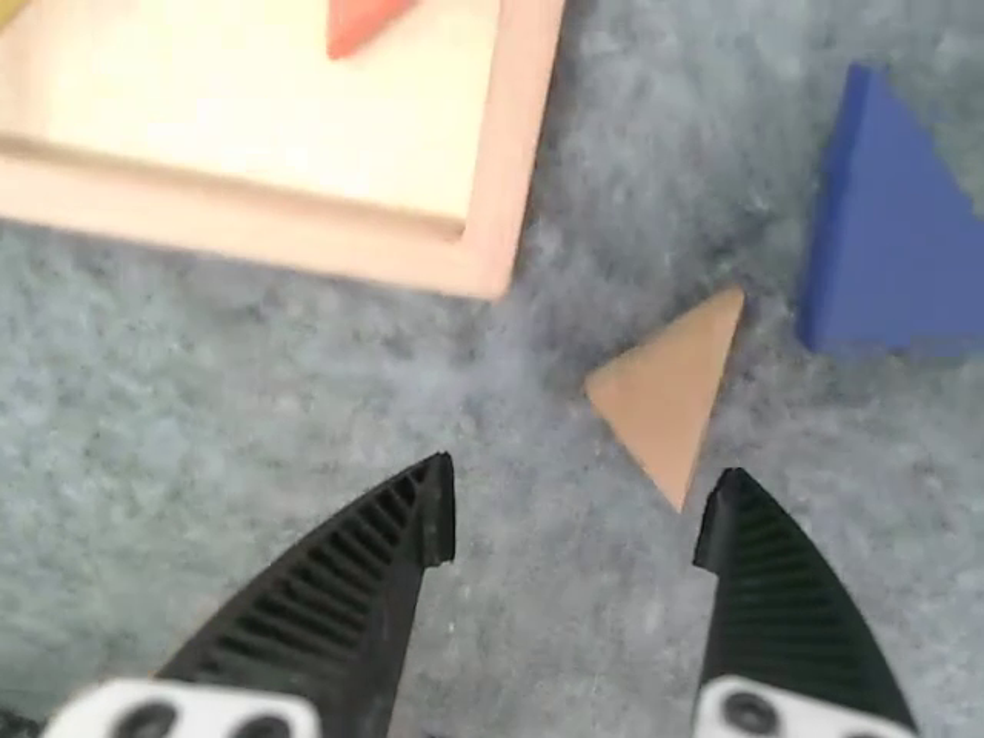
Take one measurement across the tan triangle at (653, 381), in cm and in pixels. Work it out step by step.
Real size: about 2.3 cm
Edges: (602, 366), (715, 401)
Size in pixels = sqrt((715 - 602)^2 + (401 - 366)^2) = 118 px
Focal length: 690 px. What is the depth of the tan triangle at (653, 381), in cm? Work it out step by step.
Depth = focal length * real size / size in pixels = 690 * 2.3 / 118 = 13.4 cm
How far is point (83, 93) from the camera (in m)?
0.12
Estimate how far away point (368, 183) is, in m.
0.13
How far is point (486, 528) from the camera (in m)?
0.16
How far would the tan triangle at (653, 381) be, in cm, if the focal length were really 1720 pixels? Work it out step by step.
Depth = focal length * real size / size in pixels = 1720 * 2.3 / 118 = 33.5 cm
